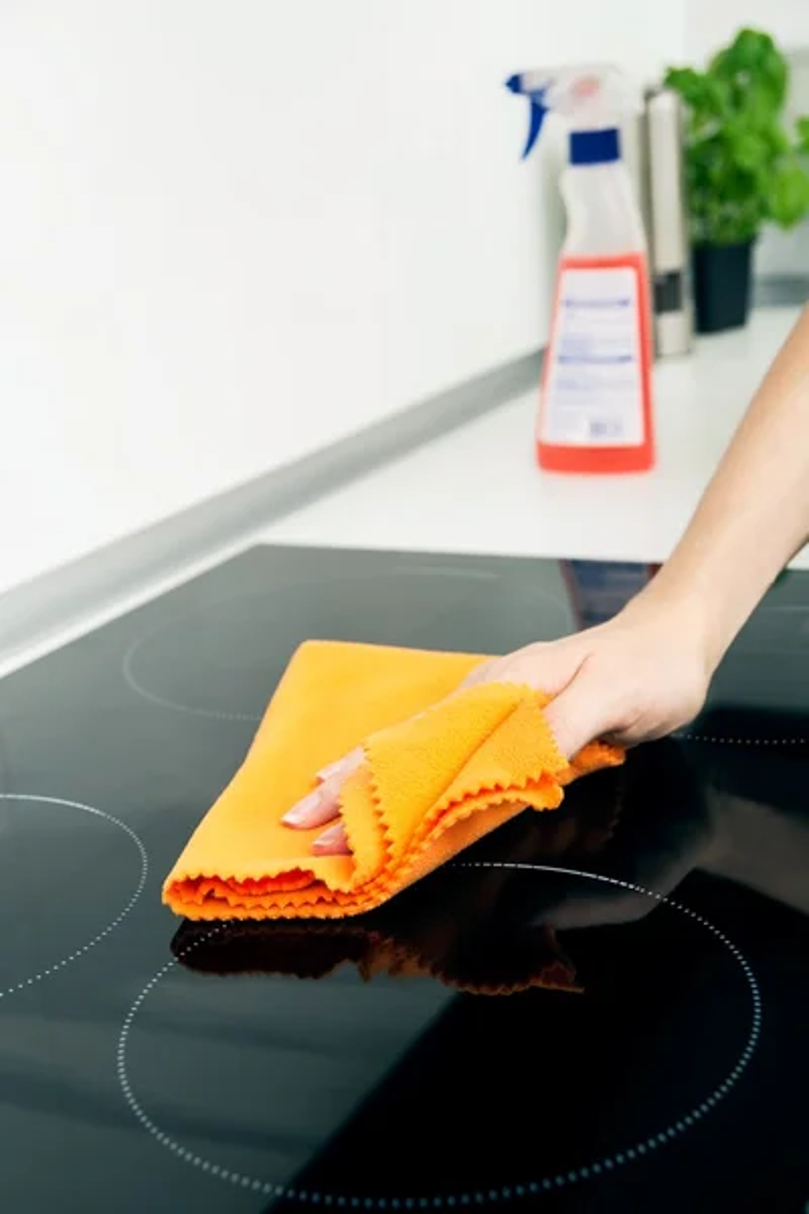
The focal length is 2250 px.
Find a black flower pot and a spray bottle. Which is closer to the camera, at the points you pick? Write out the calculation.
Black flower pot: pixel (723, 286), depth ≈ 192.8 cm
Spray bottle: pixel (593, 286), depth ≈ 142.9 cm
Depths: 142.9 < 192.8
Closer: spray bottle
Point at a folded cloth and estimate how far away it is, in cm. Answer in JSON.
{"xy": [387, 796], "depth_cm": 89.2}
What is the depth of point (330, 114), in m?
1.425
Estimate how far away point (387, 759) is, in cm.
90.8
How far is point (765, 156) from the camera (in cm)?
190.0
